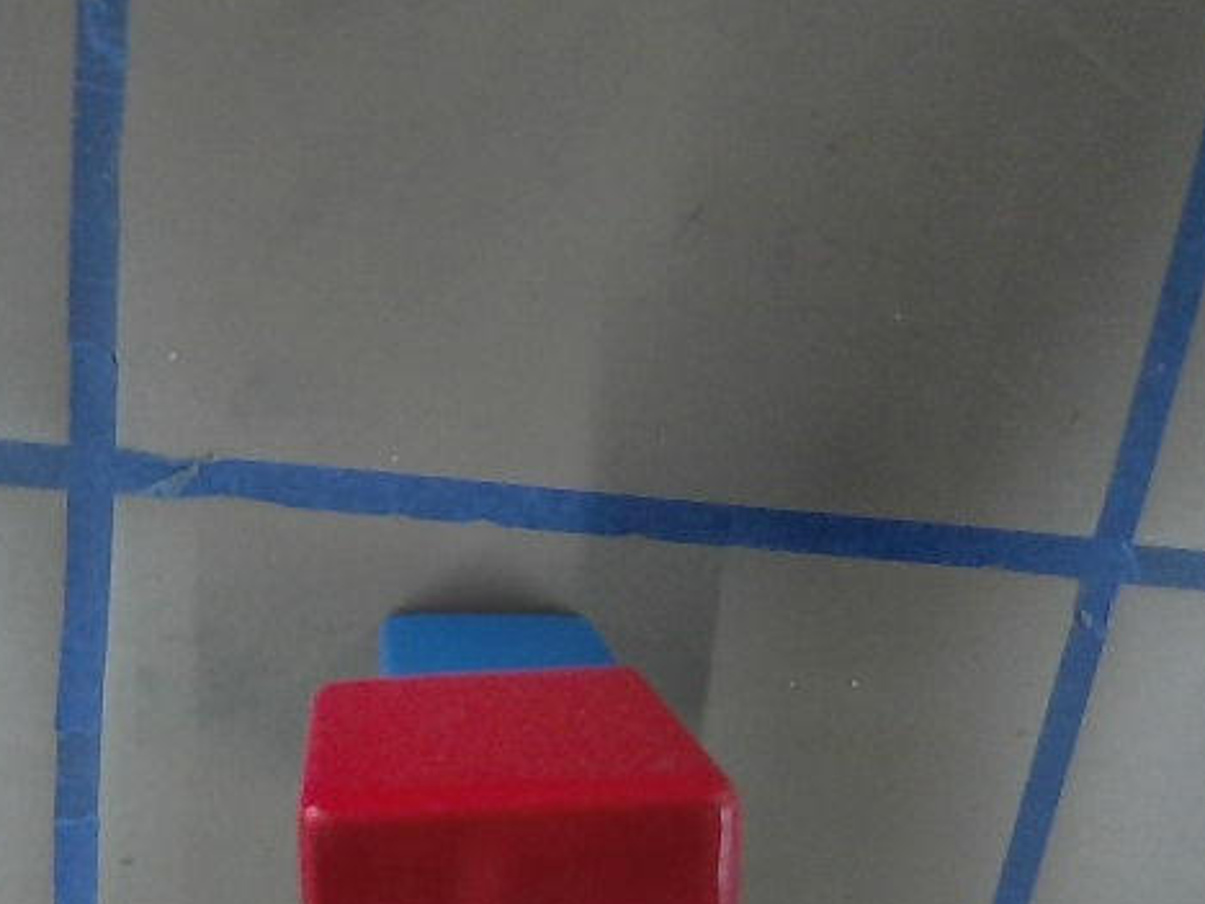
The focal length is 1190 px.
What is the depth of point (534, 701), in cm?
15.9
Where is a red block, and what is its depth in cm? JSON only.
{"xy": [518, 840], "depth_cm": 13.0}
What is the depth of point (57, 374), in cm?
25.2
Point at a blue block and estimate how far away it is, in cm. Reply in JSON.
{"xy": [415, 642], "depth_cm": 25.6}
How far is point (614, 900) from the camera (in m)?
0.132
